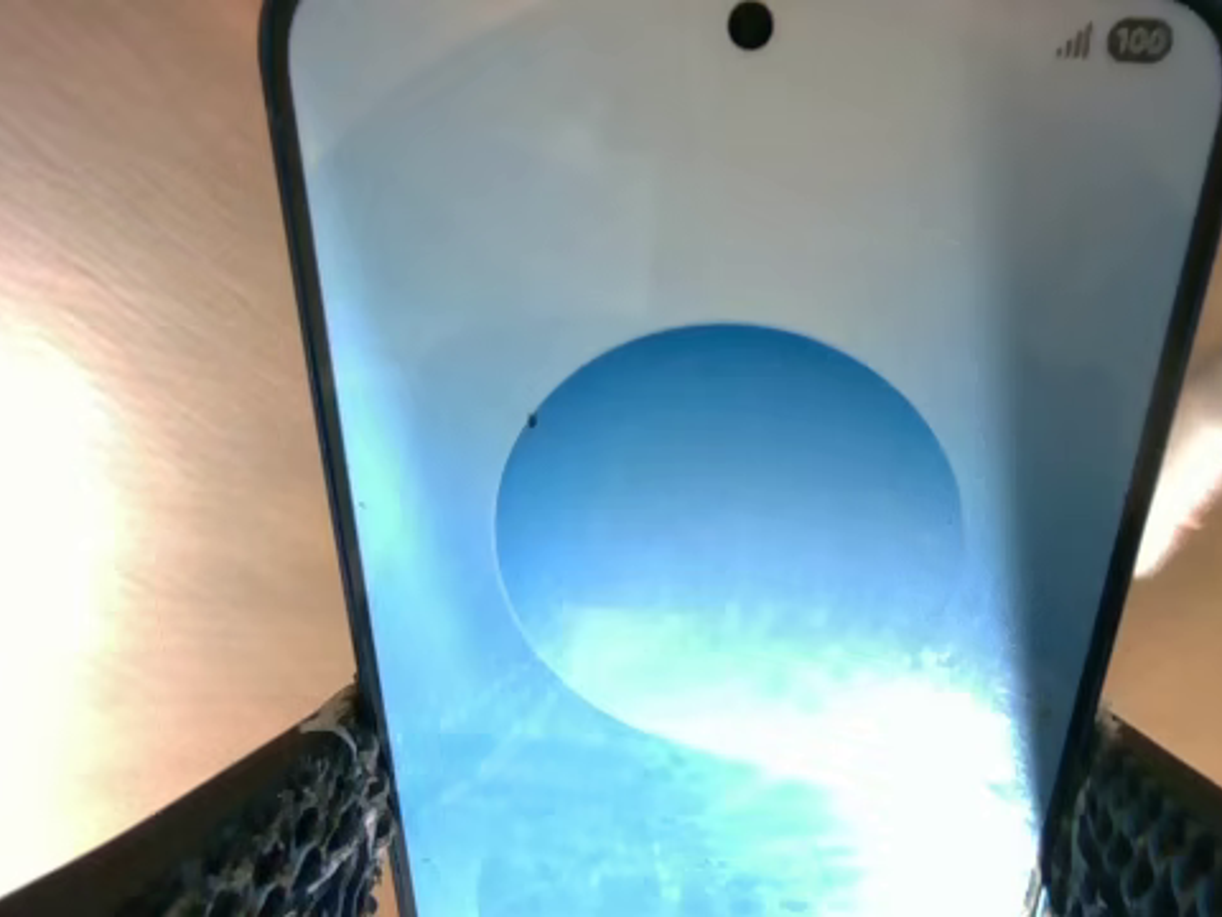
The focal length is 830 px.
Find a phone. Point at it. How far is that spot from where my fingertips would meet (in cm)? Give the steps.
Where the fingertips would meet: at (723, 752), depth ≈ 9.5 cm
Phone: at (752, 258), depth ≈ 7.0 cm
Ahead = object depth − fingertip depth = 7.0 − 9.5 = -2.5 cm
Right of the fingertips ≈ 0.3 cm
Down from the fingertips ≈ -5.1 cm
Distance = √(ahead² + right² + down²) = √((-2.5)² + 0.3² + (-5.1)²) = 5.7 cm
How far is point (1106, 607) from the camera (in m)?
0.08
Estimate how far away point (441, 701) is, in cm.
8.7
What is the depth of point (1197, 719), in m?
0.61
